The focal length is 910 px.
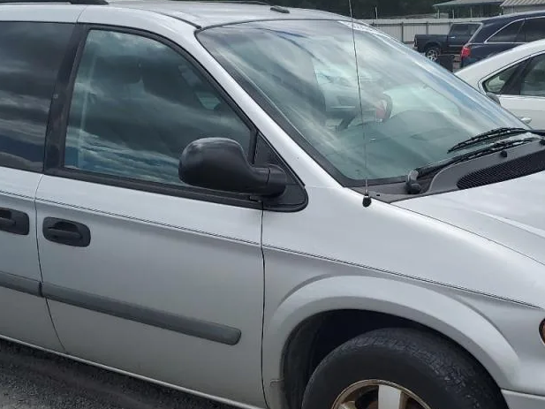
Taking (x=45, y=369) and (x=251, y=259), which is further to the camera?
(x=45, y=369)

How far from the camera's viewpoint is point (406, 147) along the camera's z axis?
3.35 metres

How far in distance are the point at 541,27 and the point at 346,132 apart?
14.6m

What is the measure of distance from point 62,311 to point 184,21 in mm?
1272

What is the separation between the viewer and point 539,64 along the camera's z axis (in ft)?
23.8

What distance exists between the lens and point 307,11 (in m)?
4.25

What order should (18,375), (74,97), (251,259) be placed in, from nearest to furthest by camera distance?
(251,259)
(74,97)
(18,375)

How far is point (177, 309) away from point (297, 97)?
89 centimetres

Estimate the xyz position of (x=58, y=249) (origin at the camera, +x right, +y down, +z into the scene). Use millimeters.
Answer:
(-856, 181, 3664)

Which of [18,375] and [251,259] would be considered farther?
[18,375]

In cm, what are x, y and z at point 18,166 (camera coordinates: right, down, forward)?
(-106, -16, 383)

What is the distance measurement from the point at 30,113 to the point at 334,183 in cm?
150

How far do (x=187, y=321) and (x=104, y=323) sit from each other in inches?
18.0

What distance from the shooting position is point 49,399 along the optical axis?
14.1 feet

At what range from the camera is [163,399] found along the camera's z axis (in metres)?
4.19

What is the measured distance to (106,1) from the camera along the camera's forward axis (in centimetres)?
399

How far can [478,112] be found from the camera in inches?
153

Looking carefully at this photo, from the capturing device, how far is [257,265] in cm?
311

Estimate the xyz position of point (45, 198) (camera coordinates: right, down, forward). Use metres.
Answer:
(-0.91, -0.02, 3.69)

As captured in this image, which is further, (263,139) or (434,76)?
(434,76)

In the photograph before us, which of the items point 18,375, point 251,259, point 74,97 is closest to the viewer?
point 251,259

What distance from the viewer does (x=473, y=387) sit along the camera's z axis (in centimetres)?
269

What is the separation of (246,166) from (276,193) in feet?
0.48
